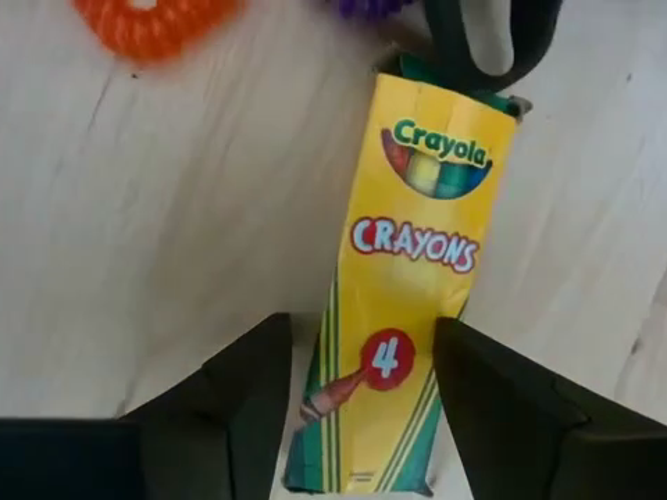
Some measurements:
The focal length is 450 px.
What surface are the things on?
They are on a pale surface that looks like light wood.
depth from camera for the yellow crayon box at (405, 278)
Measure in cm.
around 10.2 cm
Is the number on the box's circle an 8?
No, the number in the red circle is a 4.
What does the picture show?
A yellow and green Crayola crayon box lies between two dark gripper fingers, with an orange bumpy ring, a purple bumpy item and a black looped object near the top edge.
